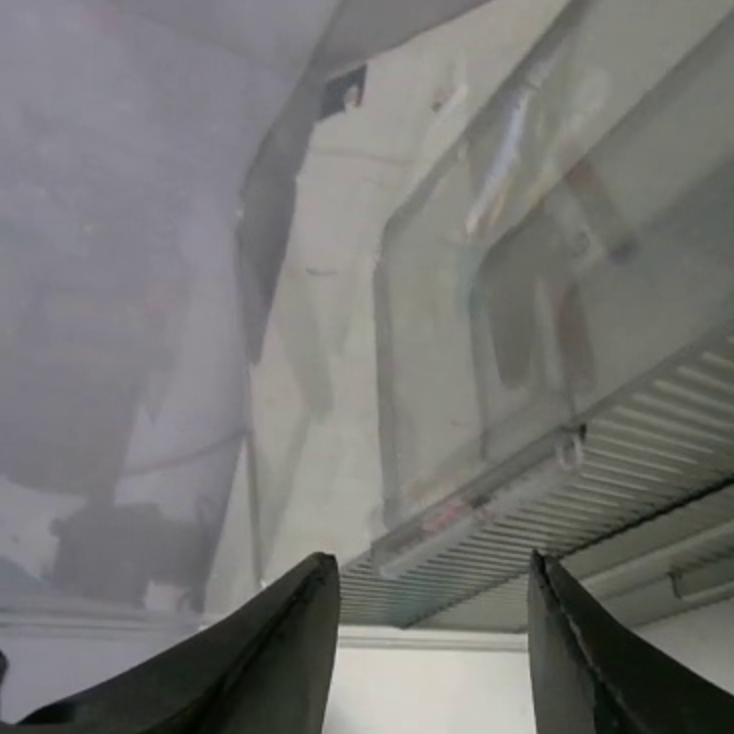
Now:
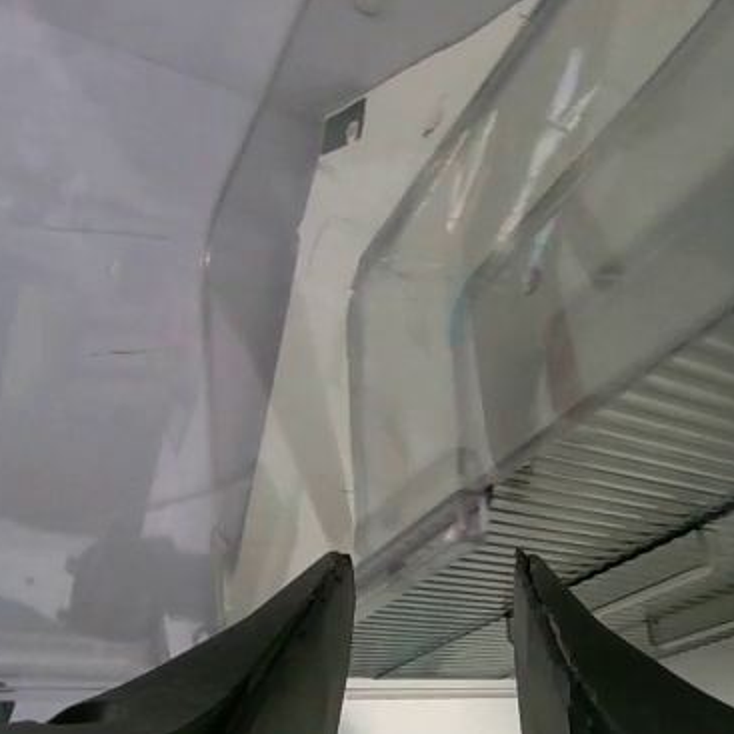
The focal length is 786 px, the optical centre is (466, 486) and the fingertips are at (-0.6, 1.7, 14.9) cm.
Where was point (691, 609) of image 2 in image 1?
[716, 562]
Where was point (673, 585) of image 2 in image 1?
[698, 539]
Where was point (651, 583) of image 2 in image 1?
[674, 539]
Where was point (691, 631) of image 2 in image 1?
[715, 583]
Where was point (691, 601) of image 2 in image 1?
[717, 553]
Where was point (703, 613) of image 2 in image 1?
[727, 566]
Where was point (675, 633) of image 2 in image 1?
[699, 585]
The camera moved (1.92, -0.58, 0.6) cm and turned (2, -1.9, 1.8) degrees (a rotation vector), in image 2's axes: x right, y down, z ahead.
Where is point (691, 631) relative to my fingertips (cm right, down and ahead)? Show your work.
Match in image 1: (715, 583)
Lens distortion: small
With the camera's turn undone = (715, 583) rotated by (-2, 1.9, -1.8) degrees = (749, 604)
Shift in x = 749 - 691 = 58 px
Pixels from centre = 749 - 466 = 283 px
Depth = (focal length × move right - pixels from centre × move ahead) / shift = (786 × 1.92 - 283 × 0.6) / 58 = (1509.12 - 169.8) / 58 = 1339.32 / 58 = 23.1 cm
Right of the camera = (x - centre x) × depth / focal length = (691 - 466) × 23.1 / 786 = 6.6 cm
Down from the camera = (y - centre y) × depth / focal length = (631 - 486) × 23.1 / 786 = 4.3 cm
From the fingertips = (right, down, depth) - fingertips = (6.6, 4.3, 23.1) - (-0.6, 1.7, 14.9) = (7.2, 2.6, 8.2) cm
Between the fingers? no
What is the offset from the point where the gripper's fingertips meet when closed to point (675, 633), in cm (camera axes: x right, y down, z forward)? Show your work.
Match in image 1: (699, 585)
Lens distortion: small
With the camera's turn undone = (699, 585) rotated by (-2, 1.9, -1.8) degrees = (732, 606)
Shift in x = 732 - 675 = 57 px
Pixels from centre = 732 - 466 = 266 px
Depth = (focal length × move right - pixels from centre × move ahead) / shift = (786 × 1.92 - 266 × 0.6) / 57 = (1509.12 - 159.6) / 57 = 1349.52 / 57 = 23.7 cm
Right of the camera = (x - centre x) × depth / focal length = (675 - 466) × 23.7 / 786 = 6.3 cm
Down from the camera = (y - centre y) × depth / focal length = (633 - 486) × 23.7 / 786 = 4.4 cm
From the fingertips = (right, down, depth) - fingertips = (6.3, 4.4, 23.7) - (-0.6, 1.7, 14.9) = (6.9, 2.7, 8.8) cm
Between the fingers? no
